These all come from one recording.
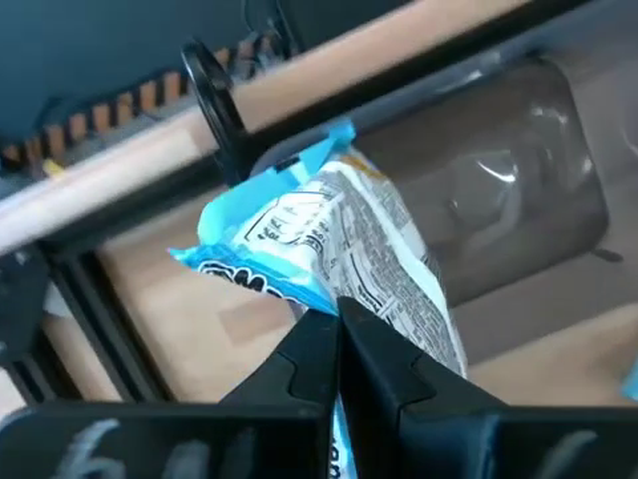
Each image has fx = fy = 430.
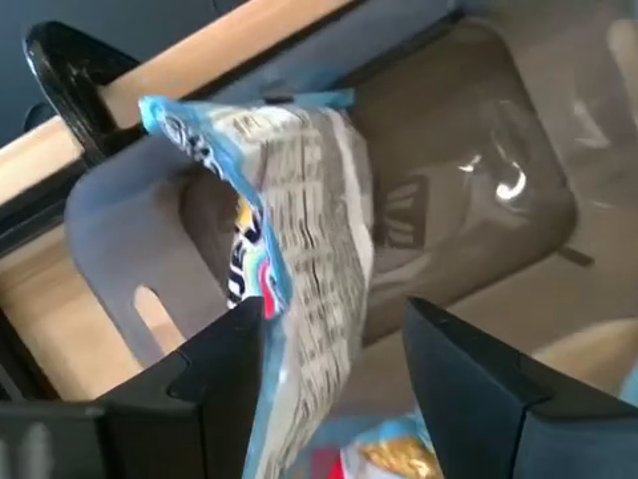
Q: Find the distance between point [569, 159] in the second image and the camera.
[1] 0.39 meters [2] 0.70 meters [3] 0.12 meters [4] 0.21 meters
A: [4] 0.21 meters
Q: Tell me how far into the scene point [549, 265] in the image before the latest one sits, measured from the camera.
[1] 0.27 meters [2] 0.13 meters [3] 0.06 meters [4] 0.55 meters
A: [1] 0.27 meters
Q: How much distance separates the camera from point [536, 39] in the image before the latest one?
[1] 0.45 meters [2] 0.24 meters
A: [2] 0.24 meters
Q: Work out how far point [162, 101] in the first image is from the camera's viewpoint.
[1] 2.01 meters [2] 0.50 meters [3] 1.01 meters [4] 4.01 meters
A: [3] 1.01 meters
